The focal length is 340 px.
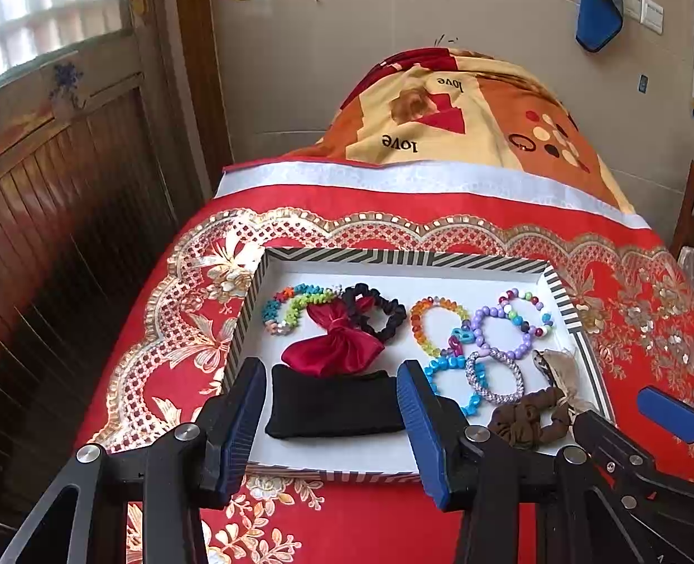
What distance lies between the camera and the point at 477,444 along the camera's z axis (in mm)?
75

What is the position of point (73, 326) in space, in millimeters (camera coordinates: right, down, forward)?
(-364, 58, 351)

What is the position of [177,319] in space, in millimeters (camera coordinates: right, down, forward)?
(-179, 40, 331)

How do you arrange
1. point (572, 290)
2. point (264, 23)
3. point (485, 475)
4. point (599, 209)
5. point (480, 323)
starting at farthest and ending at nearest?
point (264, 23)
point (599, 209)
point (572, 290)
point (480, 323)
point (485, 475)

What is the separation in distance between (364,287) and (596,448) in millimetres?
254

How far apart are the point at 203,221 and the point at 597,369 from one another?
48.0 cm

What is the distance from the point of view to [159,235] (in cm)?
56.9

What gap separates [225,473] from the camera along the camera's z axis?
6.8 centimetres

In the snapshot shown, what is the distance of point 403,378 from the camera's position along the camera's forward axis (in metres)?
0.12

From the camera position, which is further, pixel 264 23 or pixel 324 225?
pixel 264 23

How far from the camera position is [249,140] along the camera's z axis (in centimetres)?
73.9

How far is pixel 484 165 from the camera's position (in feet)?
1.40

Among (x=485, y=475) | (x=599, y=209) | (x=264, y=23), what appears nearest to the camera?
(x=485, y=475)

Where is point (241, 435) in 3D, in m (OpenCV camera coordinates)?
(-0.029, 0.042, 0.085)

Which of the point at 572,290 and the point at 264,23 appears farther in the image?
the point at 264,23

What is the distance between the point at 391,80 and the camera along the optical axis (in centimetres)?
55.3

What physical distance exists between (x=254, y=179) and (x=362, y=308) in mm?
249

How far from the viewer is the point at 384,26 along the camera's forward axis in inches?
21.22

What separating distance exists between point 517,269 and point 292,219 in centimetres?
27.2

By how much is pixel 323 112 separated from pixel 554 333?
62.0 centimetres

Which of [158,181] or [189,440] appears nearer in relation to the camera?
[189,440]

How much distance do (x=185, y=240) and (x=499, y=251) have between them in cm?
39.1

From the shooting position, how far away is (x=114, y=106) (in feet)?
1.25
